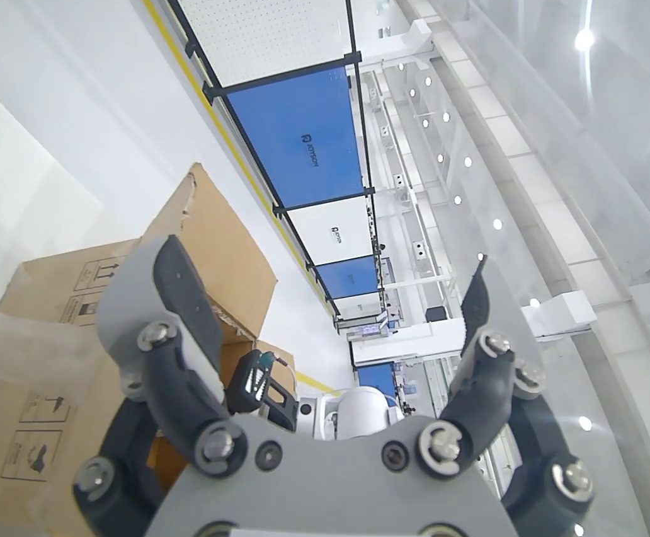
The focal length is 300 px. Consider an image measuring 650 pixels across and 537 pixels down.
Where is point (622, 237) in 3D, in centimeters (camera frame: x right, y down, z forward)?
(502.9, -49.0, 466.4)

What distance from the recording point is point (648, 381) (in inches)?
177.11

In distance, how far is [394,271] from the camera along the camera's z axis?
782.9 centimetres

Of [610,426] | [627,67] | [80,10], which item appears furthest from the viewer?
[610,426]

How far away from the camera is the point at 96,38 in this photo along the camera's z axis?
1187mm

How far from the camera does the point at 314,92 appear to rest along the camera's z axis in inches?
88.67

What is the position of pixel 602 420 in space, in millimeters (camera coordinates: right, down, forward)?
(5097, 2839, 5238)

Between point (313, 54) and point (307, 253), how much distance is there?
103.55 inches

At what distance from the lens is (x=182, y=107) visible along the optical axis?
1840 mm

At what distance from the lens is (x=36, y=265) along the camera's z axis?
1.049ft

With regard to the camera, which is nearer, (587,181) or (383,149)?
(587,181)

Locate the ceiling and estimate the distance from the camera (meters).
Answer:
(553, 100), 5.087 meters

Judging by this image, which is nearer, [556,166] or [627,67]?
[627,67]

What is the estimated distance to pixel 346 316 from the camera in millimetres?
6591

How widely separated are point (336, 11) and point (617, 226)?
578.9cm

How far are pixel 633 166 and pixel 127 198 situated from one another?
628.2 centimetres

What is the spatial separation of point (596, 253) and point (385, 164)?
5220 mm

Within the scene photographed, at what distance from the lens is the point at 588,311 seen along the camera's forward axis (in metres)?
5.06
